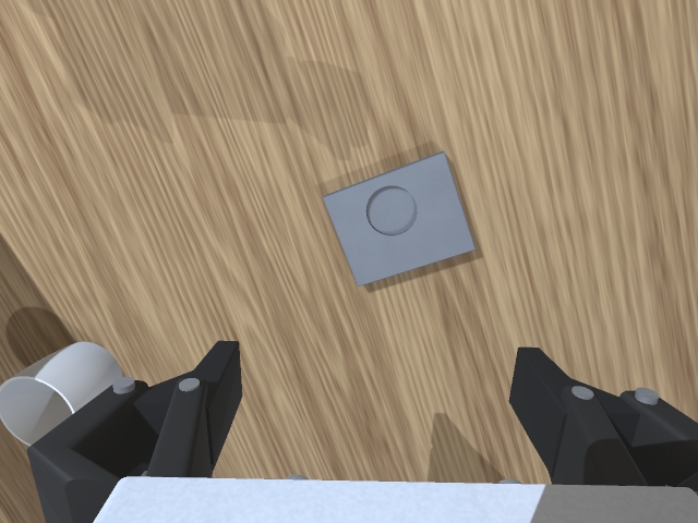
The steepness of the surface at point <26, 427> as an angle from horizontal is 90°.
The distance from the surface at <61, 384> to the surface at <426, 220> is 23.3 cm.
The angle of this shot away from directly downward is 19°.
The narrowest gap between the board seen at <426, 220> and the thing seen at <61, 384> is 17.9 cm.
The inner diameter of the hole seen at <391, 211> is 2.7 cm.
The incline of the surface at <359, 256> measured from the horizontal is 0°.
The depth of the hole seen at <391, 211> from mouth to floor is 0.3 cm.
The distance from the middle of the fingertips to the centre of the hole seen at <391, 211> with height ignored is 2.5 cm.
